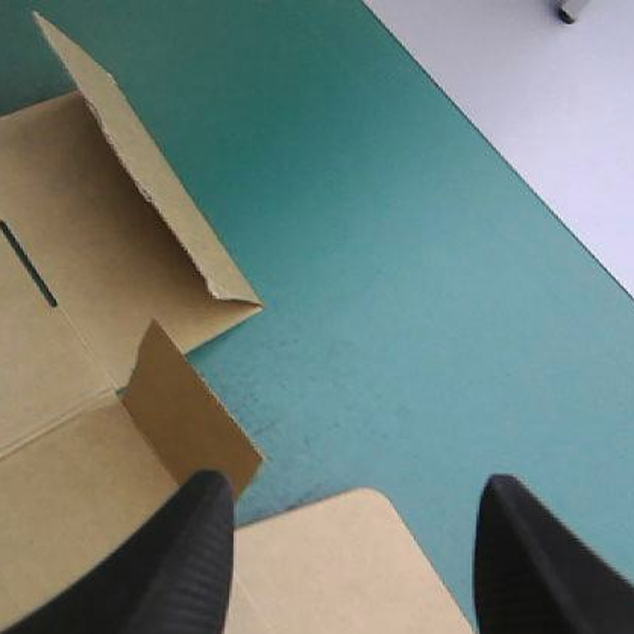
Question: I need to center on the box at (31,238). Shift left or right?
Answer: Left, as far as I can tell.

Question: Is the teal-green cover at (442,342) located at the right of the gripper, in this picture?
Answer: yes

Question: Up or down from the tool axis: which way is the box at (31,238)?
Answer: For pointing at the box at (31,238), the required vertical shift in the gripper frame is down.

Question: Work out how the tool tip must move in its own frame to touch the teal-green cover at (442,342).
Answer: Shift 6.1 centimetres to the right, 11.3 centimetres down and 36.3 centimetres forward.

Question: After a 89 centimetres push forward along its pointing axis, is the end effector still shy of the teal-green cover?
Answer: no

